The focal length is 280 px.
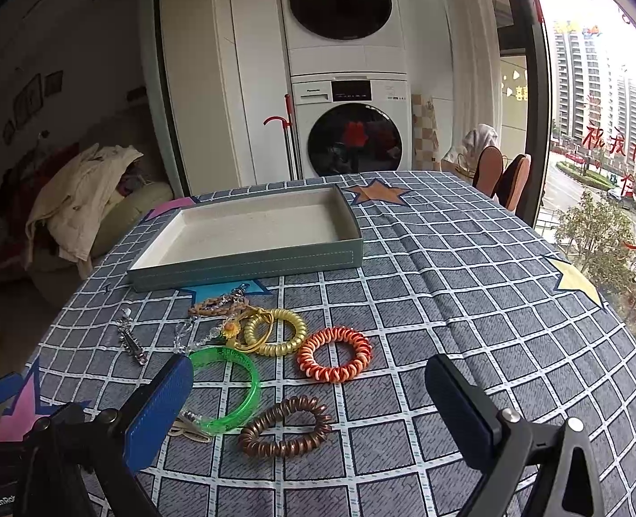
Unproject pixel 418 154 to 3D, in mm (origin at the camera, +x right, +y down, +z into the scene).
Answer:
(576, -601, 1434)

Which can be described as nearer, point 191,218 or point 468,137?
point 191,218

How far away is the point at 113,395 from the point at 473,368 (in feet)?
1.027

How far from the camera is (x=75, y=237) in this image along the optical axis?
2.648 feet

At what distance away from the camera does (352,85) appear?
3.936ft

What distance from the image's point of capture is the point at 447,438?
0.454ft

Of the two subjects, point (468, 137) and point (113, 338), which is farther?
point (468, 137)

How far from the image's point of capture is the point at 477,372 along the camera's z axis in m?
0.177

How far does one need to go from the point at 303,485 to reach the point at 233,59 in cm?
158.0

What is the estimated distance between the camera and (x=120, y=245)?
457mm

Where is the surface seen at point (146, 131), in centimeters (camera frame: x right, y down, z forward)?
(-94.9, -74.0, 121.1)

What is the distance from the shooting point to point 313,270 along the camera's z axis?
309 mm

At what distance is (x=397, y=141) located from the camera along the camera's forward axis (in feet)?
4.420

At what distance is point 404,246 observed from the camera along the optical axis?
34.5cm

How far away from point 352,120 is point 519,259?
4.031 feet

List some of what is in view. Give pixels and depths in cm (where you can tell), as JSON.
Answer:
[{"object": "orange coil band", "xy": [335, 356]}, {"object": "brown coil band", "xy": [286, 427]}, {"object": "green bangle", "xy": [244, 371]}, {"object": "gray tray", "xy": [248, 260], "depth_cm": 29.4}, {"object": "big table", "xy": [472, 286], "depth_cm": 26.5}]

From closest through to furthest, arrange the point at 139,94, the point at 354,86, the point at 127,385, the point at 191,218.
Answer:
the point at 127,385
the point at 191,218
the point at 354,86
the point at 139,94

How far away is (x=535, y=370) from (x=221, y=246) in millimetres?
406
